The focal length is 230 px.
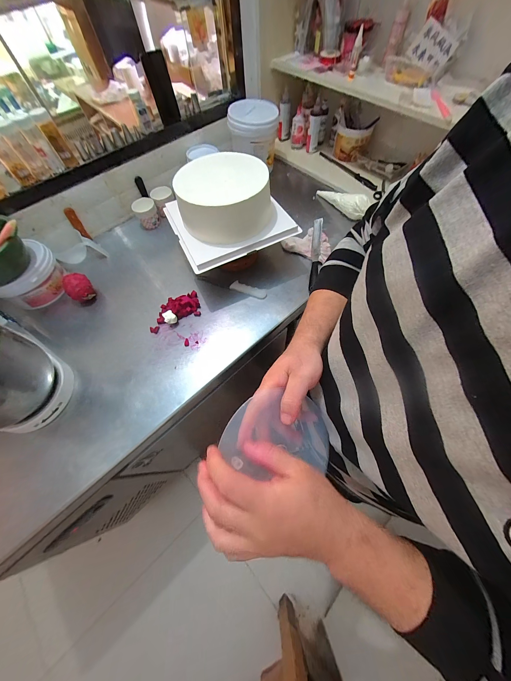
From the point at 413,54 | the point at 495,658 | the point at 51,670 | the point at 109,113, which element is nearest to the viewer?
the point at 495,658

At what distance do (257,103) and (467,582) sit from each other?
1512mm

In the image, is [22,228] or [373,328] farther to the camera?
[22,228]

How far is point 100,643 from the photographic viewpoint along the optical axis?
0.955m

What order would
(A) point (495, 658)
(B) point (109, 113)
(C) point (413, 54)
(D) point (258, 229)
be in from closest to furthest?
(A) point (495, 658) < (D) point (258, 229) < (C) point (413, 54) < (B) point (109, 113)

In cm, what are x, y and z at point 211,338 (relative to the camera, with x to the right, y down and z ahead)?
(-12.8, -0.6, 67.4)

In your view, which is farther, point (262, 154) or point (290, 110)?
point (290, 110)

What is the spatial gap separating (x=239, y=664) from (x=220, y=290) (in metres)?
1.453

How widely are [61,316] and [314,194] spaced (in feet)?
3.516

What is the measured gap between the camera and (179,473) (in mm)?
1028

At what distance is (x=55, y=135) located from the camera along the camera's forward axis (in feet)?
2.141

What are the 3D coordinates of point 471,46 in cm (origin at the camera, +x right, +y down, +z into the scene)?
(63.5, -86.7, 68.3)

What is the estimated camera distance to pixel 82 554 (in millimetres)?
1093

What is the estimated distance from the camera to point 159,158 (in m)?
0.884

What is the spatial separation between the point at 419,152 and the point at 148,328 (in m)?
1.211

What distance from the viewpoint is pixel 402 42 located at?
78.8cm

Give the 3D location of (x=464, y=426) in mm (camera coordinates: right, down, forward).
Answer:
(143, 59, 158)

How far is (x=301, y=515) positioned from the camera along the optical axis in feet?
0.646

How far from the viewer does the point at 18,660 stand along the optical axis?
934mm

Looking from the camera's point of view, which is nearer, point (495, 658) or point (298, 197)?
point (495, 658)

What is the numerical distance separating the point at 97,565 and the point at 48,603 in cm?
20.1

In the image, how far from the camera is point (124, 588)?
1.053 metres

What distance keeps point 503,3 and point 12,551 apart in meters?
1.754
